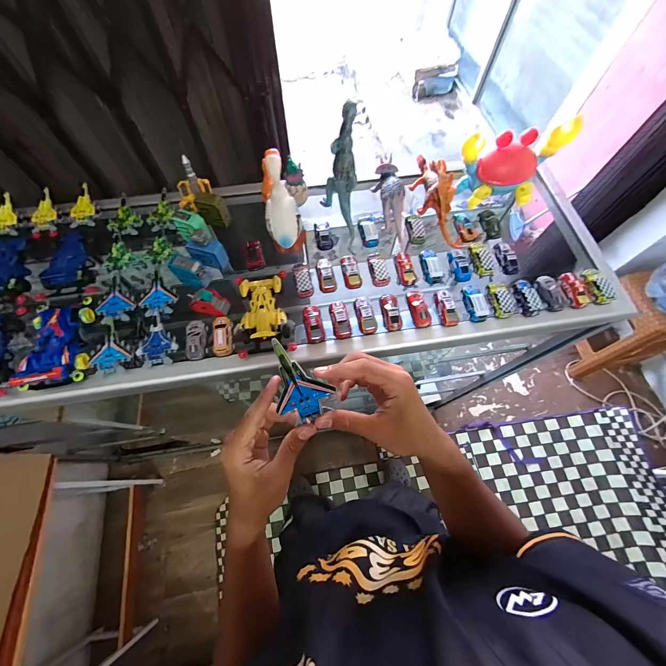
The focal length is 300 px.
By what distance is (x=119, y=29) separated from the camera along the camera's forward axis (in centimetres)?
55.5

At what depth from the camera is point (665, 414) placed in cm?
157.4

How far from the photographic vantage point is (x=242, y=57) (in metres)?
0.593

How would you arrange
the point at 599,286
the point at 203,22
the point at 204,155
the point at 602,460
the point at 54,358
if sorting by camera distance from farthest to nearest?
the point at 602,460 > the point at 204,155 > the point at 203,22 > the point at 599,286 > the point at 54,358

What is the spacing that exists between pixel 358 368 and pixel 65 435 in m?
1.342

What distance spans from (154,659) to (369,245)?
1.766 meters

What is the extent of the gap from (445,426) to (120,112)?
1621 mm

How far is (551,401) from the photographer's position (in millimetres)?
1583

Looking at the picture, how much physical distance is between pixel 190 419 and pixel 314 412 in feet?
4.740

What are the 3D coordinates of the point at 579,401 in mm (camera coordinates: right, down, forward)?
(1299, 363, 1589)

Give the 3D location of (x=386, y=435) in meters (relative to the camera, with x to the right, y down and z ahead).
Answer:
(0.050, 0.096, 0.283)

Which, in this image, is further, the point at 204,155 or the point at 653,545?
the point at 653,545

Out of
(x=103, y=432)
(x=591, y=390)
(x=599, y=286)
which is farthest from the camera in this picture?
(x=591, y=390)

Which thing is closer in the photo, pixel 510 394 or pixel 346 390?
pixel 346 390

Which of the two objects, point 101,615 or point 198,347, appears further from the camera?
point 101,615

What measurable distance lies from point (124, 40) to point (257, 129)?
267mm

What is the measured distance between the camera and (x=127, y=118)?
0.663 metres

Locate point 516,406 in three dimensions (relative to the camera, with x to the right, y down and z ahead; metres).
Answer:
(0.939, 0.379, 1.551)

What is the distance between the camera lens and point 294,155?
254.7 centimetres

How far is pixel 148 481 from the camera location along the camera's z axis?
1323mm

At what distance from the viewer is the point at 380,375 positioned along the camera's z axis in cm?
27.8

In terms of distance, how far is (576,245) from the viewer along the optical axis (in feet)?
1.926

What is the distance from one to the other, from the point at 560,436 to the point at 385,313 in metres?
1.549
